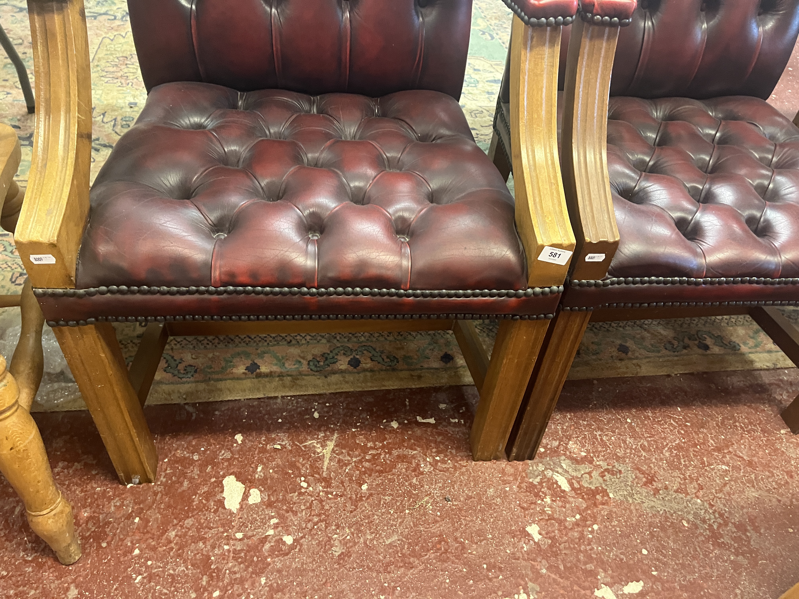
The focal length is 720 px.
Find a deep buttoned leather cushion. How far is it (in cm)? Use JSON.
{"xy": [299, 210], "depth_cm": 81.9}
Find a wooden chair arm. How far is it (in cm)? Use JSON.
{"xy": [537, 150], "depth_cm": 82.5}
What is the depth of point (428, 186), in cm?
88.5
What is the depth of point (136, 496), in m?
0.957
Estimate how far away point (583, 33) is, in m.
0.811
